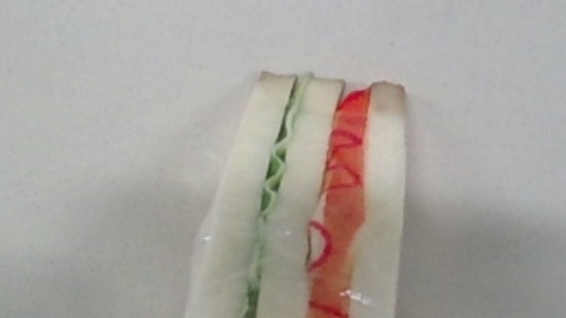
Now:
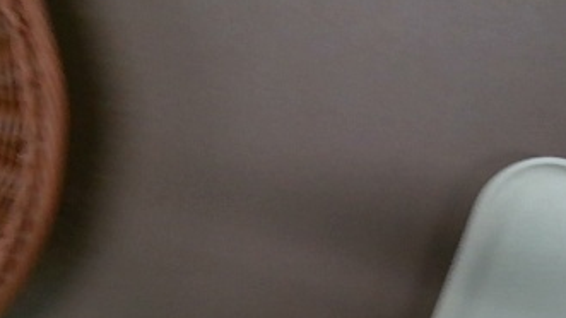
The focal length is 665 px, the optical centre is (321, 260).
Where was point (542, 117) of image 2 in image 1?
out of view
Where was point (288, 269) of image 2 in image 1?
out of view
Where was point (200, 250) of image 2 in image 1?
out of view
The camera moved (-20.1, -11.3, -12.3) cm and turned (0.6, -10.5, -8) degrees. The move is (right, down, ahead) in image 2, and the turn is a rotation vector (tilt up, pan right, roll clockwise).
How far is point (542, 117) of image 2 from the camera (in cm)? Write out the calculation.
Same point in image 1: out of view, so can't triangulate
Estimated depth ≈ 32.0 cm
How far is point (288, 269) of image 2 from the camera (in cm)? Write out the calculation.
Same point in image 1: out of view, so can't triangulate
Estimated depth ≈ 36.2 cm
